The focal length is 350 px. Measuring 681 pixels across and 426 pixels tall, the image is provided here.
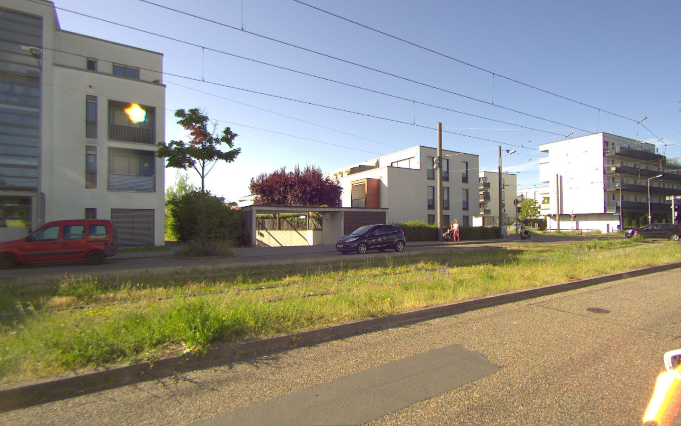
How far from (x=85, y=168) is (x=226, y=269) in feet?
50.5

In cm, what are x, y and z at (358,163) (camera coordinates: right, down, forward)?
(171, -572, 4023)

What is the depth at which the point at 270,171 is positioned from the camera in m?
36.8

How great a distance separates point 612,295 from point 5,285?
495 inches

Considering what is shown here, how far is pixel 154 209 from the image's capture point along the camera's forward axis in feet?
71.5

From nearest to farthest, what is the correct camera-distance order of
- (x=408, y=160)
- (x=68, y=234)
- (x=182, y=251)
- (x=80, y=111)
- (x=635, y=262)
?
(x=635, y=262), (x=68, y=234), (x=182, y=251), (x=80, y=111), (x=408, y=160)

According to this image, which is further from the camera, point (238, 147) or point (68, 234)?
point (238, 147)

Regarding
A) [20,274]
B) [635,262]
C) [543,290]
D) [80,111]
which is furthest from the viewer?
[80,111]

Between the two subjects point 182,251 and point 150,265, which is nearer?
point 150,265

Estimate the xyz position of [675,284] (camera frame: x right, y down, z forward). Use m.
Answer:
(7.29, 1.45, 7.67)

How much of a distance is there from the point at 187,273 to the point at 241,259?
3026 millimetres

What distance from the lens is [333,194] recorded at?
32657 millimetres

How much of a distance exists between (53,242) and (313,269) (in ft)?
34.5

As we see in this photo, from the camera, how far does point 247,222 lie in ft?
75.8

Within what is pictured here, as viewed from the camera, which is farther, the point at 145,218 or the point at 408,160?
the point at 408,160

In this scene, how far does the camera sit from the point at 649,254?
36.9 ft

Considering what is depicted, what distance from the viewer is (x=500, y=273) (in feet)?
27.3

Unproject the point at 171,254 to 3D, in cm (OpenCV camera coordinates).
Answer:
(-770, 167, 1569)

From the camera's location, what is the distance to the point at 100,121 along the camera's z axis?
66.6 feet

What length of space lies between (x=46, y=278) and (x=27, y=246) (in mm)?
5858

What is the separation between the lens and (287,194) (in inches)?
1287

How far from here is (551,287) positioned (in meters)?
7.10

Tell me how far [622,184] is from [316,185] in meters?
57.4
